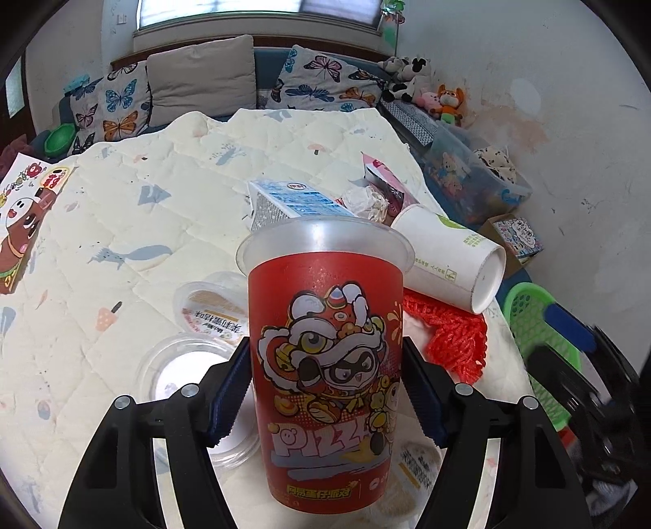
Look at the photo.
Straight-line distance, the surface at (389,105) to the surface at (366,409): 1593 mm.
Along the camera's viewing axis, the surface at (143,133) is 886 mm out.
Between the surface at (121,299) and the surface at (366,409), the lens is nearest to the surface at (366,409).
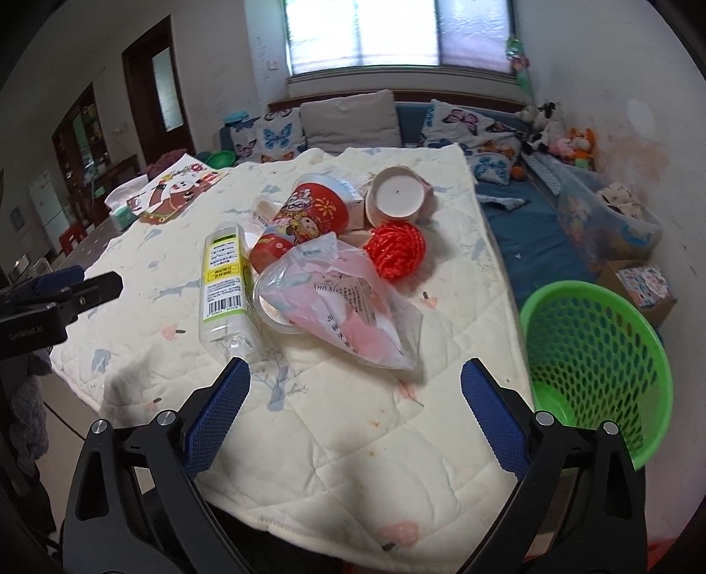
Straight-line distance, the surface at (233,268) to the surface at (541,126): 1731 mm.
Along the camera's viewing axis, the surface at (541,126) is 1104 mm out.
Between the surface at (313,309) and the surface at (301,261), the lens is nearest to the surface at (313,309).
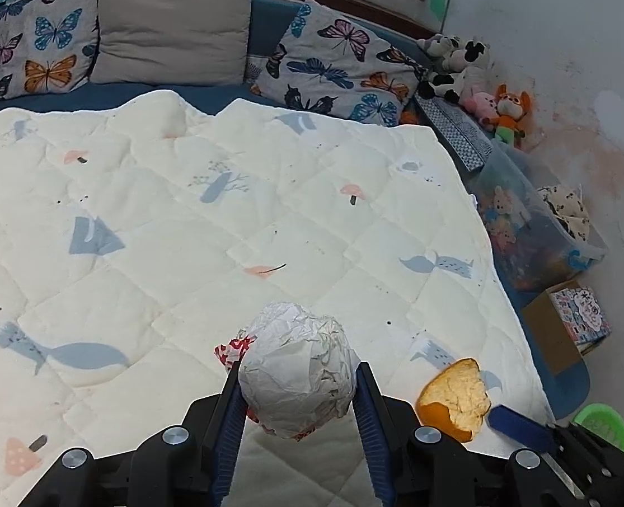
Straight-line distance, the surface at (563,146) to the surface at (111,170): 1308 mm.
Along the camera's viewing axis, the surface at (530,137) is 1082 mm out.
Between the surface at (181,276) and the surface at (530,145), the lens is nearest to the surface at (181,276).
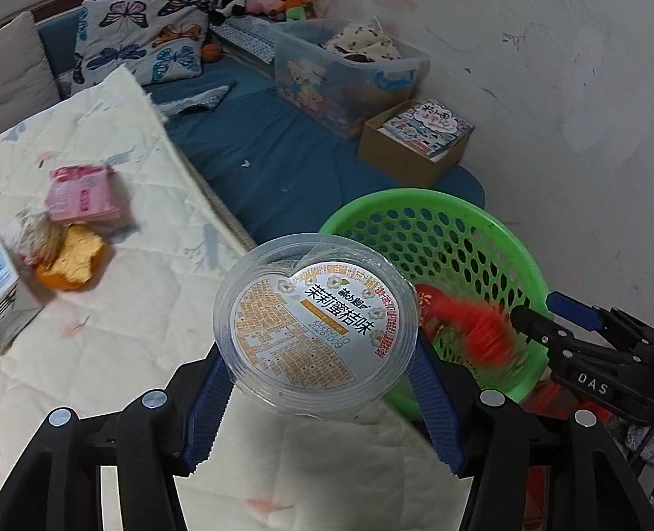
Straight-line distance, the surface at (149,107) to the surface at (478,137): 842 mm.
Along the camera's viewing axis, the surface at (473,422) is 71 mm out.
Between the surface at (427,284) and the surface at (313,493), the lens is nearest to the surface at (313,493).
